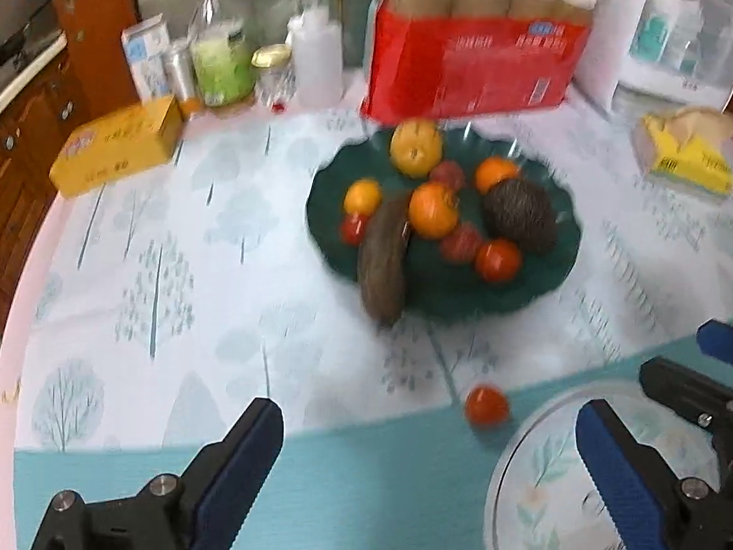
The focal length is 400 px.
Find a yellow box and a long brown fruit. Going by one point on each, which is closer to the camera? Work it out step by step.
Yellow box: pixel (116, 153), depth ≈ 34.3 cm
Long brown fruit: pixel (383, 261), depth ≈ 25.8 cm
Compare the depths: 25.8 < 34.3
Closer to the camera: long brown fruit
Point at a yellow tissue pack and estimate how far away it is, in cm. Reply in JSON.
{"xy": [689, 158], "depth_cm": 38.5}
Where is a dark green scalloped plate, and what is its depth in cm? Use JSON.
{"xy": [330, 195], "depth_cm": 33.8}
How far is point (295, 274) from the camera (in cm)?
31.0
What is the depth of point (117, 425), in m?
0.223
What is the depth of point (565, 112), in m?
0.496
